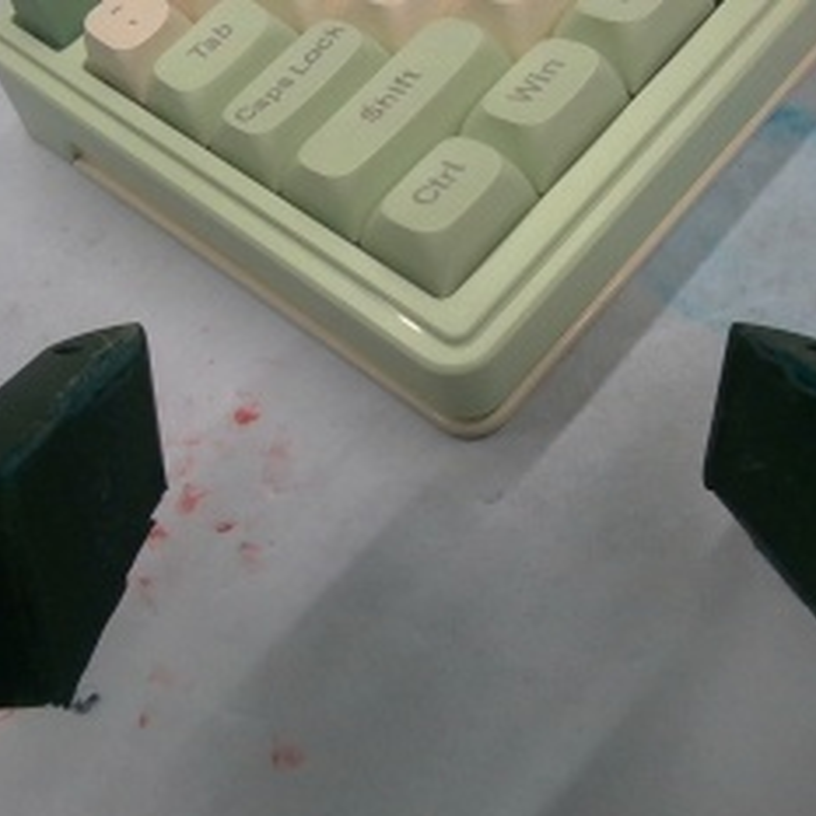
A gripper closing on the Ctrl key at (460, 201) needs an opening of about 22 mm.
